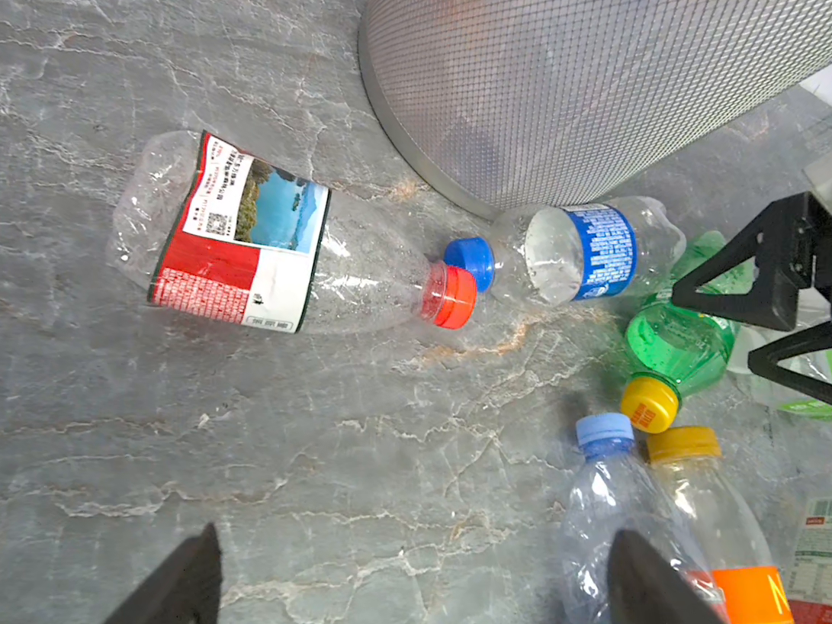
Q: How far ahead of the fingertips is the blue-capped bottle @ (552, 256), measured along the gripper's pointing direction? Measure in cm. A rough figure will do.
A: 22 centimetres forward.
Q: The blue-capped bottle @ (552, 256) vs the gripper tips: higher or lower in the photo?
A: In the photo, the blue-capped bottle @ (552, 256) appears higher than the gripper tips.
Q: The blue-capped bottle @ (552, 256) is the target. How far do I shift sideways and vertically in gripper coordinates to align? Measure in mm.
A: It's 94 millimetres to the right and 43 millimetres down.
